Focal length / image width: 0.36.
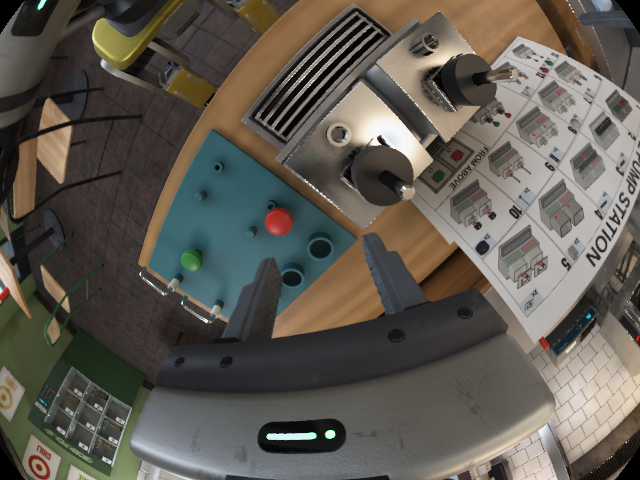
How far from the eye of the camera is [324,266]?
397 mm

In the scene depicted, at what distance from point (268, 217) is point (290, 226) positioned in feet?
0.111

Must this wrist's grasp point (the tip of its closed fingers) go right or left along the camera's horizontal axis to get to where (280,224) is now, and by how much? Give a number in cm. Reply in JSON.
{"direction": "left", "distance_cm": 5.6}

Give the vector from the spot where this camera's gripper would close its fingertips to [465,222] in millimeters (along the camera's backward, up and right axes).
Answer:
(-86, 34, 175)

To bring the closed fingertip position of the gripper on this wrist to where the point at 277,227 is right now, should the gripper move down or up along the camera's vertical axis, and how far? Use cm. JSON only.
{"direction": "up", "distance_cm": 3.0}

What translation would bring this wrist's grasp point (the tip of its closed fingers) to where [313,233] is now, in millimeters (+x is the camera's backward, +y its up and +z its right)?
(-214, 23, -11)

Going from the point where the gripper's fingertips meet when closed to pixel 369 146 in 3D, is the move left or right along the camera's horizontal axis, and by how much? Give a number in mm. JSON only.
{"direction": "right", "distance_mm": 39}

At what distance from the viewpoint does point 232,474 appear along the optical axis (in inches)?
1.06

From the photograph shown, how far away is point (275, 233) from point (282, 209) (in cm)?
3.7

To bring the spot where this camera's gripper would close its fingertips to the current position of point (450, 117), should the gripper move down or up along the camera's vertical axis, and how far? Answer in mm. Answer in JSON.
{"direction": "up", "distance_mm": 127}

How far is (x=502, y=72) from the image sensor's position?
0.089 metres

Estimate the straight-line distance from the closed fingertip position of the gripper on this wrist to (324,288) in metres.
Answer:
0.291

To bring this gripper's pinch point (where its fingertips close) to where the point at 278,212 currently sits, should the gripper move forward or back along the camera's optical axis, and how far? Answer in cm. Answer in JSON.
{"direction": "forward", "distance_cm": 16.2}

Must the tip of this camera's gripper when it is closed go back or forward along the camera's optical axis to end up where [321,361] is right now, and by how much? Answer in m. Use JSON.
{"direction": "back", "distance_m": 0.099}

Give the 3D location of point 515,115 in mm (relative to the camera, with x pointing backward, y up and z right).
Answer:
(-203, 174, 273)

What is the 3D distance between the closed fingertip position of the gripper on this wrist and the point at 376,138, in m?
0.114

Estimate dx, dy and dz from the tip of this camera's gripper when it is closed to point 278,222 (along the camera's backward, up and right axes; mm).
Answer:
(-167, 37, -59)

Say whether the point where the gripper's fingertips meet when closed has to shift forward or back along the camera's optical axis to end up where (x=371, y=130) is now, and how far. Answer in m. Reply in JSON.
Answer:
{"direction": "forward", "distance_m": 0.024}

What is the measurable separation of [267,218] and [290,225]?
34 mm

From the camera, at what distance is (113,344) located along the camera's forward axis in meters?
1.913
